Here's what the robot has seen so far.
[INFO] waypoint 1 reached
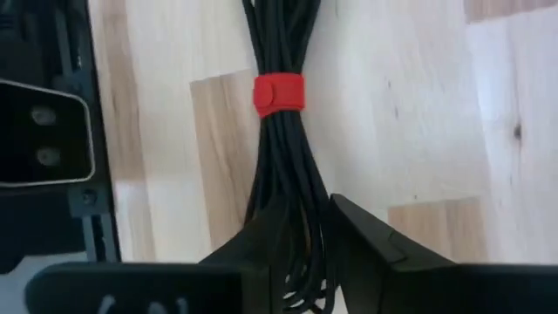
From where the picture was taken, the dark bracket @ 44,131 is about 129 mm away.
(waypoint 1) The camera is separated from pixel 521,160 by 115 mm.
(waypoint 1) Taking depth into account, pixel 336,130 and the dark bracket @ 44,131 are 135 mm apart.
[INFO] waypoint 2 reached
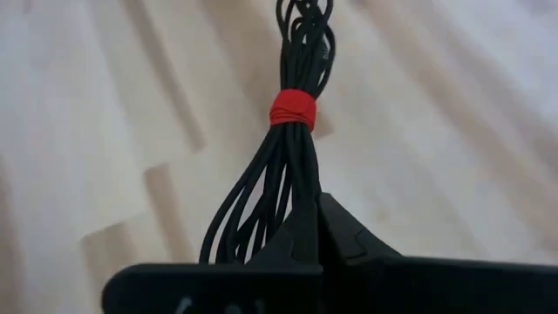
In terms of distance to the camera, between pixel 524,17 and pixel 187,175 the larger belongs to pixel 524,17.
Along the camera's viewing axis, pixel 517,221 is 200 mm out.
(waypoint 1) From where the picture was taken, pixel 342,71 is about 130 mm away.
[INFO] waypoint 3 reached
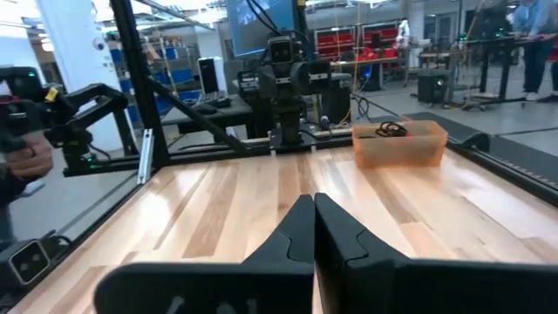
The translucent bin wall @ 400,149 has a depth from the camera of 589 mm.
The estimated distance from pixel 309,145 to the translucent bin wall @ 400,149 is 242 mm.
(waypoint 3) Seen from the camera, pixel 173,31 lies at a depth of 3951 mm.
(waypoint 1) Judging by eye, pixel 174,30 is 150 mm from the camera.
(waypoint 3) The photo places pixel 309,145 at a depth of 755 mm.
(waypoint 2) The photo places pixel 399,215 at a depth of 193 mm.
